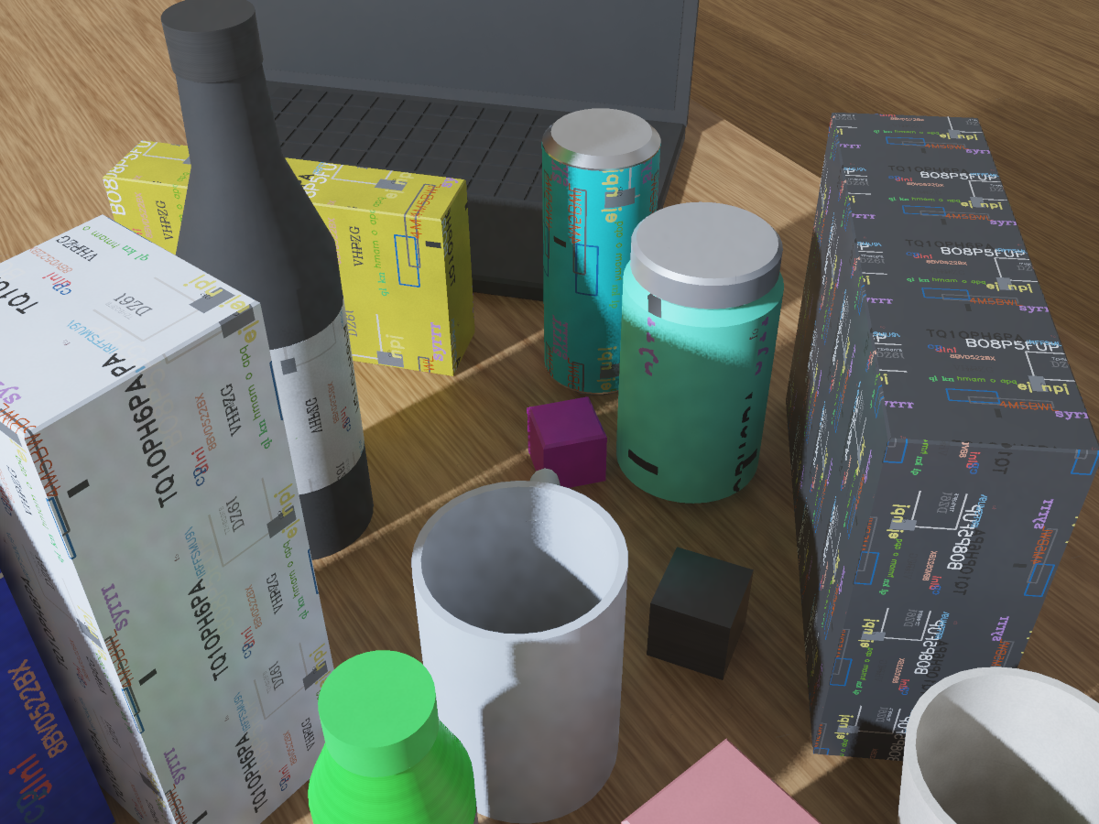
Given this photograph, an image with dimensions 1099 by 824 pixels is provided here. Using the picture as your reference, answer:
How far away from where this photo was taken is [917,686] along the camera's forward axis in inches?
16.09

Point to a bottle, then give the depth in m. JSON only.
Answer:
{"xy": [270, 257], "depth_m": 0.423}

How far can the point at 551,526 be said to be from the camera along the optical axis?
0.415 m

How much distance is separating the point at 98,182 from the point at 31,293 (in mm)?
487

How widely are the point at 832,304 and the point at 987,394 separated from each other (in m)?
0.113

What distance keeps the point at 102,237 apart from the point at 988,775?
1.065 ft

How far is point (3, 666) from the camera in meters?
0.348

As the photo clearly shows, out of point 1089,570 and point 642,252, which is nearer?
point 642,252

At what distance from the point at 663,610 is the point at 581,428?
0.110 metres

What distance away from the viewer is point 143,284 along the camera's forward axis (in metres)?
0.320

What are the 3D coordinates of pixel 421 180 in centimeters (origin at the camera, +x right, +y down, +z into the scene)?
(-6.2, -11.2, 57.8)

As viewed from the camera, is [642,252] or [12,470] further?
[642,252]

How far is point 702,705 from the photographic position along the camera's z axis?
1.502 feet

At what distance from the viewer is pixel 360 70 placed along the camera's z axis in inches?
32.60

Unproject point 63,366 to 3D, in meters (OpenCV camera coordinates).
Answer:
(-0.119, -0.011, 0.293)

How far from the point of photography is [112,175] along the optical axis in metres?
0.584

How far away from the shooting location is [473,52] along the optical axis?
31.61 inches

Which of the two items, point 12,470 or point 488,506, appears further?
point 488,506

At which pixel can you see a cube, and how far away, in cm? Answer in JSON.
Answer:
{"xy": [699, 612], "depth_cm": 45.2}
